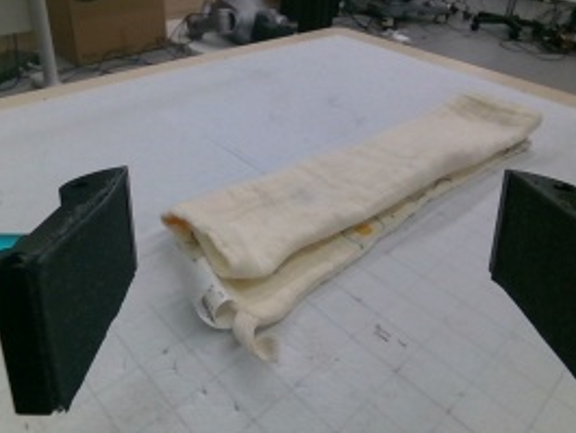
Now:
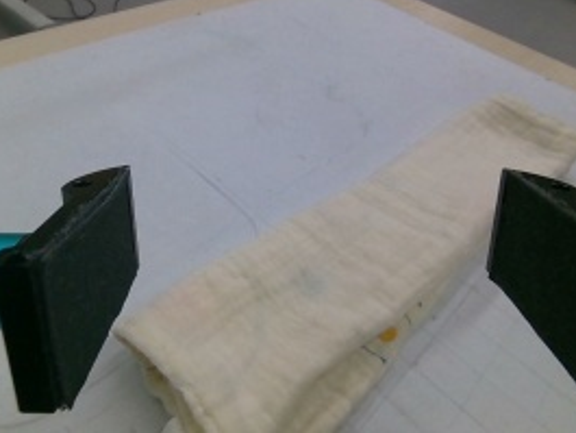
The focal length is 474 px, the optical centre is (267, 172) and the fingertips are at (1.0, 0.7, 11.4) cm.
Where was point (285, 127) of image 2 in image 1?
[293, 122]
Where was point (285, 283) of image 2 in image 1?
[286, 197]
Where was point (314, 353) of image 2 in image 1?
[303, 226]
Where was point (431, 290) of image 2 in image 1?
[399, 202]
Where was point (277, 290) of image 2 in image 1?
[279, 200]
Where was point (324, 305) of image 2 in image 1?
[314, 207]
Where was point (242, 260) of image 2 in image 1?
[254, 182]
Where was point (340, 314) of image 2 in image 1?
[325, 209]
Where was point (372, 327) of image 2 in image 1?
[349, 215]
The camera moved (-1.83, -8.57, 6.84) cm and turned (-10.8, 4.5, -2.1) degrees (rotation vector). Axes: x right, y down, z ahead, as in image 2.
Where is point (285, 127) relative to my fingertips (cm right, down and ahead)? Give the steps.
In image 1: (293, 122)
Lens distortion: small
Corrected for the turn = (293, 122) rotated by (10.8, -4.5, 2.1) degrees = (259, 29)
Disparity in y = 29 - 127 = -98 px
Pixels from centre = 29 - 172 = -143 px
Depth = (focal length * move down - pixels from centre * move ahead) / disparity = (474 * (-8.57) - (-143) * 6.84) / (-98) = (-4062.18 - (-978.12)) / (-98) = -3084.06 / (-98) = 31.5 cm
Right of the camera = (x - centre x) * depth / focal length = (285 - 267) * 31.5 / 474 = 1.2 cm
Down from the camera = (y - centre y) * depth / focal length = (127 - 172) * 31.5 / 474 = -3.0 cm
Offset = (right, down, depth) - fingertips = (1.2, -3.0, 31.5) - (1.0, 0.7, 11.4) = (0.2, -3.7, 20.1) cm
Between the fingers? no
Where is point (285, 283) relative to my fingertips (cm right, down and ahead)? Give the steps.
In image 1: (286, 197)
Lens distortion: small
Corrected for the turn = (286, 197) rotated by (10.8, -4.5, 2.1) degrees = (249, 107)
Disparity in y = 107 - 283 = -176 px
Pixels from centre = 107 - 172 = -65 px
Depth = (focal length * move down - pixels from centre * move ahead) / disparity = (474 * (-8.57) - (-65) * 6.84) / (-176) = (-4062.18 - (-444.6)) / (-176) = -3617.58 / (-176) = 20.6 cm
Right of the camera = (x - centre x) * depth / focal length = (285 - 267) * 20.6 / 474 = 0.8 cm
Down from the camera = (y - centre y) * depth / focal length = (283 - 172) * 20.6 / 474 = 4.8 cm
Offset = (right, down, depth) - fingertips = (0.8, 4.8, 20.6) - (1.0, 0.7, 11.4) = (-0.2, 4.1, 9.2) cm
Between the fingers? no
